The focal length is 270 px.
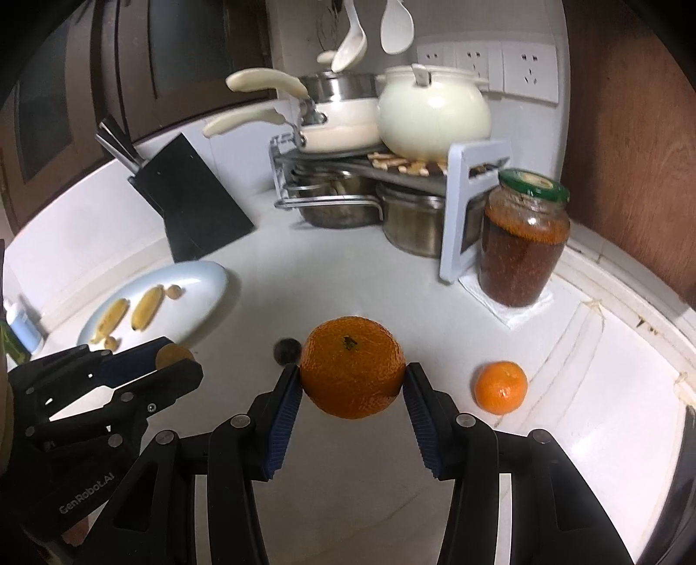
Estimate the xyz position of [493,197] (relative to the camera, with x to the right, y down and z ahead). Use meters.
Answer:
(0.150, -0.107, 0.240)

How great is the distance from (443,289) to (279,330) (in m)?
0.202

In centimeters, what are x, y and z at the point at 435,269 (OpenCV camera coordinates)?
(11.3, -3.9, 35.0)

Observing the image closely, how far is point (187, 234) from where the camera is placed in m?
0.399

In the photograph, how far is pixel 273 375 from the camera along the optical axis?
0.245 metres

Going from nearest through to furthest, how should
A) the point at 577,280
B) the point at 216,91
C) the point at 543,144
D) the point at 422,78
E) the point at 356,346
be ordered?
the point at 356,346, the point at 422,78, the point at 543,144, the point at 577,280, the point at 216,91

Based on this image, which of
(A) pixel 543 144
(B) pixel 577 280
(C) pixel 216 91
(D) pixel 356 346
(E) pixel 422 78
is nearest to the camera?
(D) pixel 356 346

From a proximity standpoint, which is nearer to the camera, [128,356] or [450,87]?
[128,356]

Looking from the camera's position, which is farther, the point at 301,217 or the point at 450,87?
the point at 301,217

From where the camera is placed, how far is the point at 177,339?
0.283 m

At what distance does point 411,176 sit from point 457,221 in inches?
2.89

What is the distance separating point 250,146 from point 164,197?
22.9cm

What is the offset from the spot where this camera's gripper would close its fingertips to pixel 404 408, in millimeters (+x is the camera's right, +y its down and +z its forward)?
(43, 55, 80)

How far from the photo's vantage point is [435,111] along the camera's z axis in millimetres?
241

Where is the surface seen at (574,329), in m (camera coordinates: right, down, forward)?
(0.269, 0.037, 0.240)

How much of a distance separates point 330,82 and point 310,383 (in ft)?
1.383

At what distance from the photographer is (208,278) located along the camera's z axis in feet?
1.192

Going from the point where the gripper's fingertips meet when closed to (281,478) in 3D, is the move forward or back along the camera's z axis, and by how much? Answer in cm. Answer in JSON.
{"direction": "forward", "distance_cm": 3.9}

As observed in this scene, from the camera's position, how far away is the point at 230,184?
500 mm

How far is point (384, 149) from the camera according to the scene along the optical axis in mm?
360

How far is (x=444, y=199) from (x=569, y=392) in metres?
0.260

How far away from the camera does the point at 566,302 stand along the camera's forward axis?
274 mm

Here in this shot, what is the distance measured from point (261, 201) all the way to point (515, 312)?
53.9 centimetres

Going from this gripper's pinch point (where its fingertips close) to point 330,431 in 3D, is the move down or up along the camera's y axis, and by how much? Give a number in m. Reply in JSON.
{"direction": "down", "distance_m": 0.071}

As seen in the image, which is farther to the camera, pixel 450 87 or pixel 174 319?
pixel 174 319

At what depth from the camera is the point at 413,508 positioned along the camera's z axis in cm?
14.4

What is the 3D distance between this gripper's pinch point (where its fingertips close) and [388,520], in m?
0.122
